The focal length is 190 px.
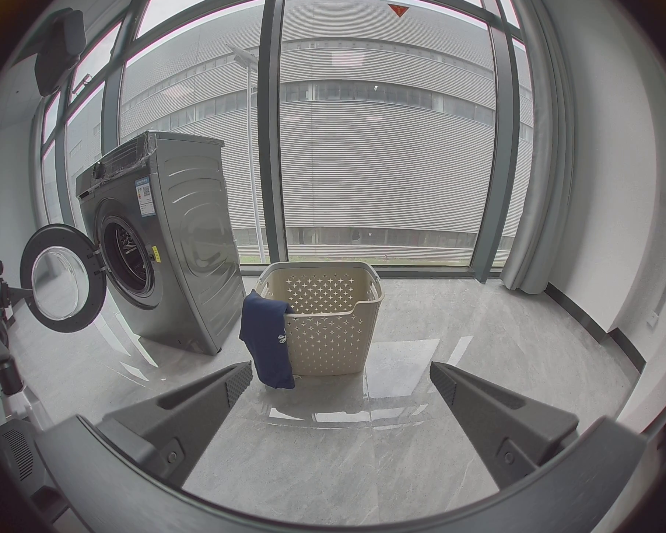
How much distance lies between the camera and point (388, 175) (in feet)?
3.58

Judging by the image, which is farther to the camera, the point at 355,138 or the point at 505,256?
the point at 505,256

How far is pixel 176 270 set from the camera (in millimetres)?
499

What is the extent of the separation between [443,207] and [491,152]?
556 mm

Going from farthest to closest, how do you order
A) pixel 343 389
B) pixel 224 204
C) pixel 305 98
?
pixel 305 98, pixel 224 204, pixel 343 389

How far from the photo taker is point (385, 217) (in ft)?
3.99

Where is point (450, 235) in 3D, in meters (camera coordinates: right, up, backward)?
(0.856, 0.226, -1.255)

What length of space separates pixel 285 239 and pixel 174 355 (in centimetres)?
93.7

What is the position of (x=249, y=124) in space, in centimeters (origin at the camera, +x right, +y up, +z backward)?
(-50.4, 85.0, -93.0)

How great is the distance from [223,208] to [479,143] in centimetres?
157.3

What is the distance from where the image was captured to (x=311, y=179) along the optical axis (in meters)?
1.11

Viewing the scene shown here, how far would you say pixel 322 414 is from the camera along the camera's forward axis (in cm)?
51.6

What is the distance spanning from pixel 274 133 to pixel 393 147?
27.62 inches

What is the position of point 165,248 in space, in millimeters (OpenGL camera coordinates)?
(-499, 55, -456)

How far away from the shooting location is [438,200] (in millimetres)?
1146

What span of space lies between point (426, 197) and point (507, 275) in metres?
0.84

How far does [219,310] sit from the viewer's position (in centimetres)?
73.3

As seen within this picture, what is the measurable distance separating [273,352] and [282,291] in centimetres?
29.0

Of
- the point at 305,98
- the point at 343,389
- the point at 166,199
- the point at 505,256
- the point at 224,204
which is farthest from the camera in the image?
the point at 505,256

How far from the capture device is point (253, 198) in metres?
1.15

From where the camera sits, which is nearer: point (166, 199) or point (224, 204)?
point (166, 199)

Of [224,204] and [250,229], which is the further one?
[250,229]

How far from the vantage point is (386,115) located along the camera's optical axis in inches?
36.52
